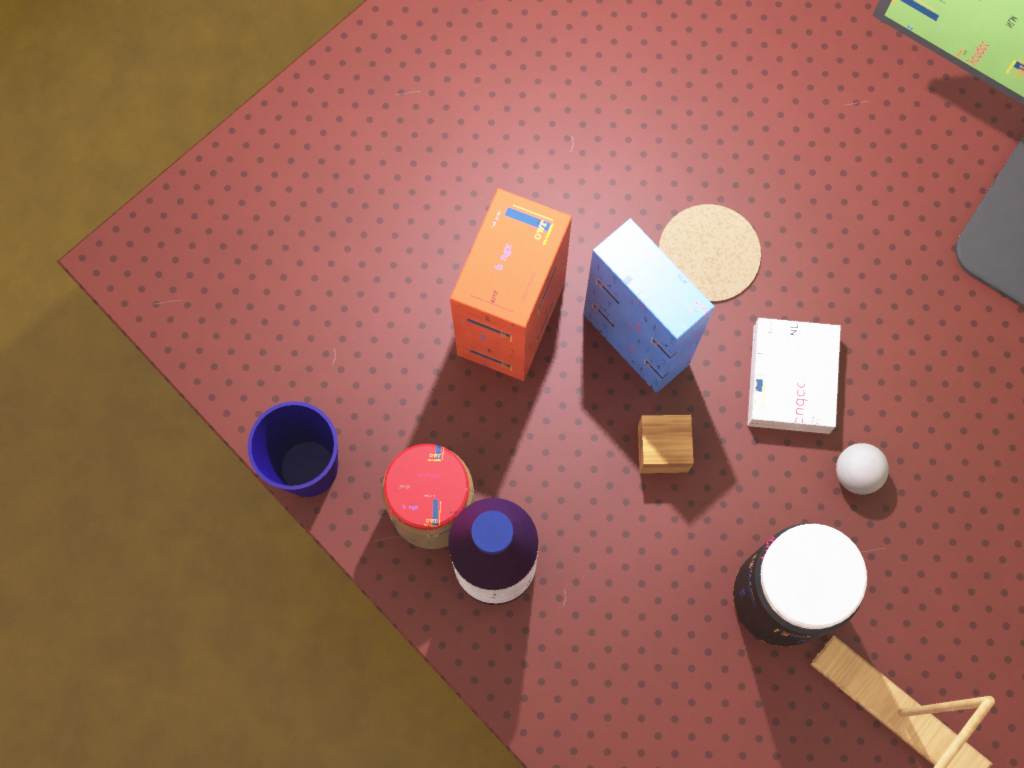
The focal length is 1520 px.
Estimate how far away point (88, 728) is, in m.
1.986
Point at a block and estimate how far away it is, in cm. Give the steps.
Position in the image: (665, 444)
Opposite edges: (665, 415), (665, 472)
Size in pixels = 472 - 415 = 57 px
Physical size ≈ 4.8 cm
Distance from the camera = focal length · physical size / size in pixels = 1520 · 4.8 / 57 = 128.0 cm
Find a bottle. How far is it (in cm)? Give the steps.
Position in the image: (494, 550)
Opposite edges: (449, 551), (537, 551)
Size in pixels = 537 - 449 = 88 px
Physical size ≈ 6.6 cm
Distance from the camera = focal length · physical size / size in pixels = 1520 · 6.6 / 88 = 114.0 cm
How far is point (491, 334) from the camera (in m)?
1.207
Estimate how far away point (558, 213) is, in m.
1.173
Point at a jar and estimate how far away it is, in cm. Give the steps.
Position in the image: (426, 494)
Opposite edges: (400, 534), (451, 451)
Size in pixels = √((451 - 400)² + (534 - 451)²) = 97 px
Physical size ≈ 7.8 cm
Distance from the camera = focal length · physical size / size in pixels = 1520 · 7.8 / 97 = 122.2 cm
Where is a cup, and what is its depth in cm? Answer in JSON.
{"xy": [295, 448], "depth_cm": 129.3}
